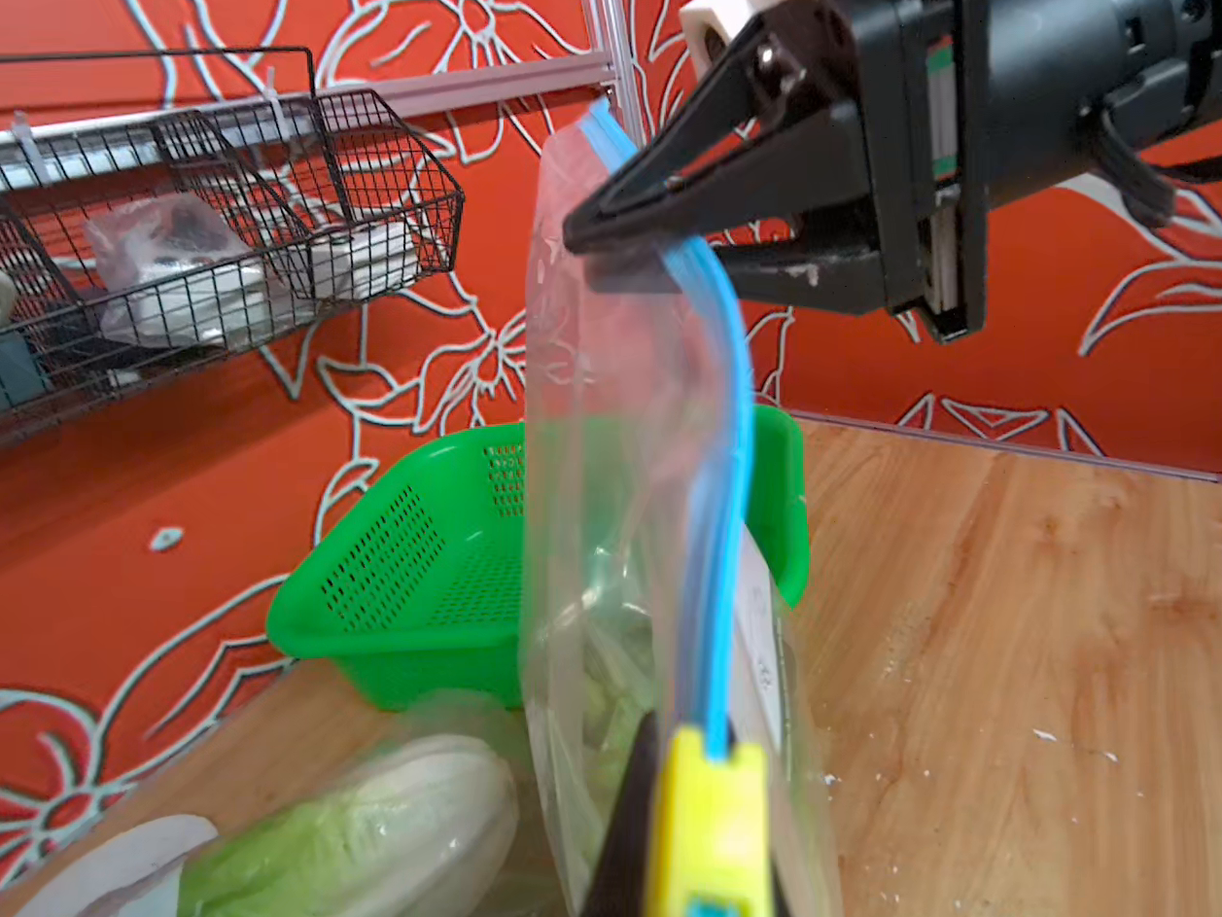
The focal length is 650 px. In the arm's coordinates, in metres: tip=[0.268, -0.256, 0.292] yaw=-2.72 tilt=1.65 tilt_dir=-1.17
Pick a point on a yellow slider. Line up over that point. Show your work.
Yellow slider: pixel (710, 828)
Going straight down, the gripper lands at: (694, 742)
Error right in the picture ≈ 0.004 m
Error up in the picture ≈ -0.022 m
Picture right, in the arm's axes = (cos(yaw), sin(yaw)) = (cos(-2.72), sin(-2.72)) = (-0.912, -0.409)
Picture up, in the arm's axes = (-sin(yaw), cos(yaw)) = (0.409, -0.912)
Move = error right * picture right + error up * picture up = 0.004 * (-0.912, -0.409) + (-0.022) * (0.409, -0.912) = (-0.013, 0.018) m
Target = tip + move = (0.268, -0.256) + (-0.013, 0.018) = (0.255, -0.238) m
Distance to move = sqrt((-0.013)^2 + 0.018^2) = 0.022 m
Lined up to begin with (within 0.02 m)? 0.022 >= 0.02, so no
